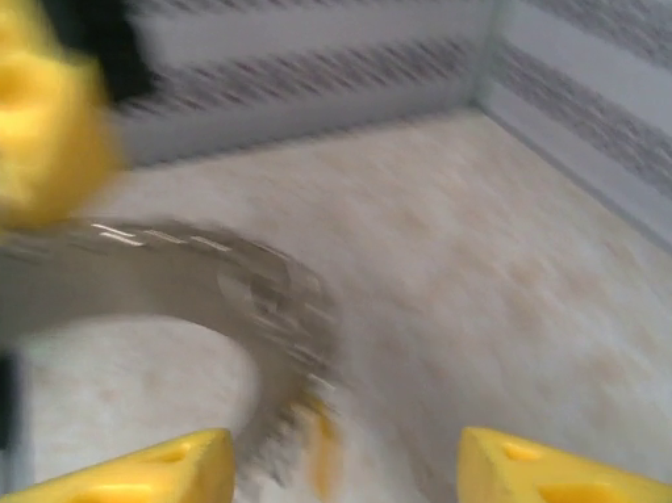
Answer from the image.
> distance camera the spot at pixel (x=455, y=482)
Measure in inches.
15.7 inches
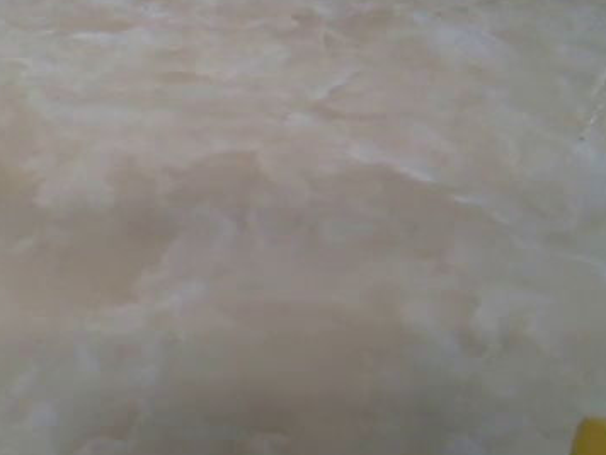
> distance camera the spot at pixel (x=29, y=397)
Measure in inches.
7.0 inches
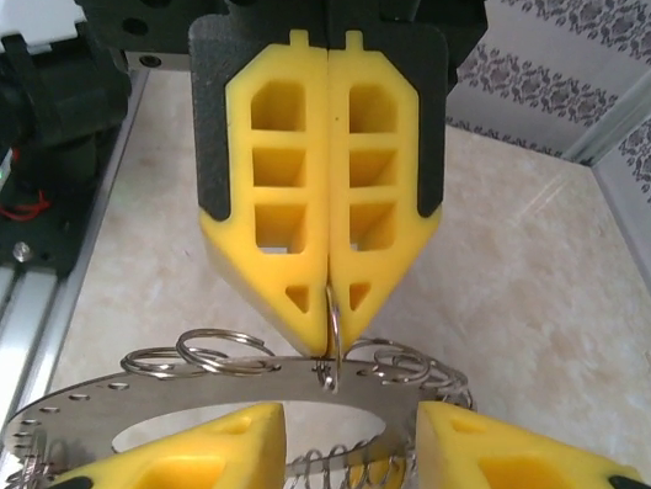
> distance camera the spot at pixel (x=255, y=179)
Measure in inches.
4.0 inches
